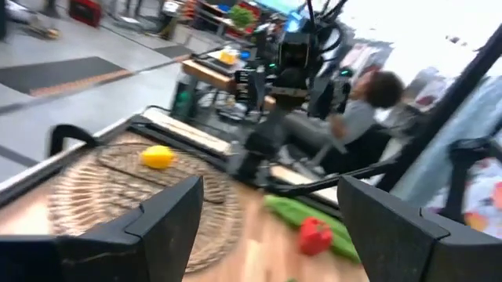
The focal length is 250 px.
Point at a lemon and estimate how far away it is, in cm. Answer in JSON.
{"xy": [158, 156], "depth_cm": 60.9}
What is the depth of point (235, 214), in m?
0.59
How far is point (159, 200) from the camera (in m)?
0.08
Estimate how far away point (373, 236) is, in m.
0.08
